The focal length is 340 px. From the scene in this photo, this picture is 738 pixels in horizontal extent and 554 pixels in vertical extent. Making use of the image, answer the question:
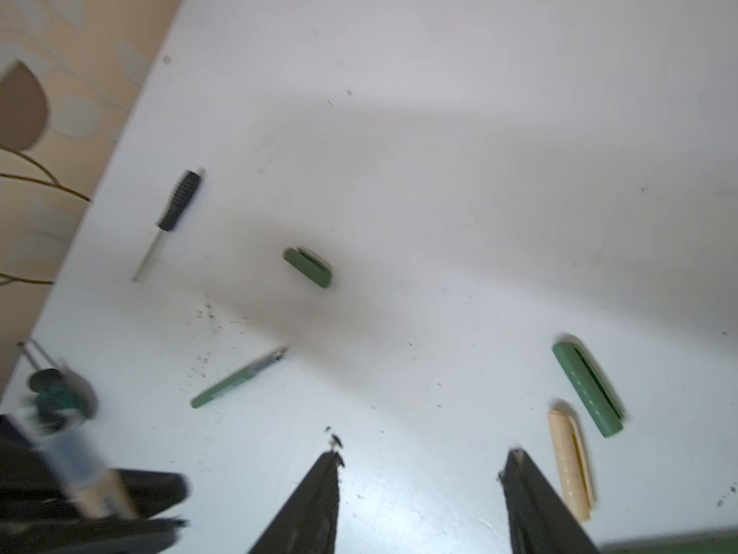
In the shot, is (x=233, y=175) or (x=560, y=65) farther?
(x=233, y=175)

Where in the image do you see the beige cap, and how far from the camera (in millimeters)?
(571, 463), 194 millimeters

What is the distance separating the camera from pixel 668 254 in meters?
0.194

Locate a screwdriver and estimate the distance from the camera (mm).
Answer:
(171, 213), 450 mm

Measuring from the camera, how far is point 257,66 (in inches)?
17.99

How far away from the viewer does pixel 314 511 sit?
83 mm

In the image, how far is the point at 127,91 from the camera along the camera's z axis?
2.076ft

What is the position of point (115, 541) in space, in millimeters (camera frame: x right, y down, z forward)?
(-94, 94, 147)

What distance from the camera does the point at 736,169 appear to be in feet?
0.604

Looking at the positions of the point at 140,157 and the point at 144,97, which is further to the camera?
the point at 144,97

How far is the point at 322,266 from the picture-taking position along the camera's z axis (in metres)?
0.327

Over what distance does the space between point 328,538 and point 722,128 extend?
30.9 centimetres

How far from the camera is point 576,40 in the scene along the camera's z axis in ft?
0.841

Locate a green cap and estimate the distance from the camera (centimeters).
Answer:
[588, 389], 19.4 centimeters

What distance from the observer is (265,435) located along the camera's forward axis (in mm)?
323

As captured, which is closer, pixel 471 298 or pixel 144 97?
pixel 471 298

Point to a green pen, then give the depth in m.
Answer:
[735, 553], 0.147 m

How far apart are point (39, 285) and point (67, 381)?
0.218 m

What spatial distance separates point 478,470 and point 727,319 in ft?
0.588

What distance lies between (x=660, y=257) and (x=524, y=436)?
14.2 centimetres

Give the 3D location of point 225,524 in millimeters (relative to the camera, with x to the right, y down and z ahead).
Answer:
(-122, 203, 324)
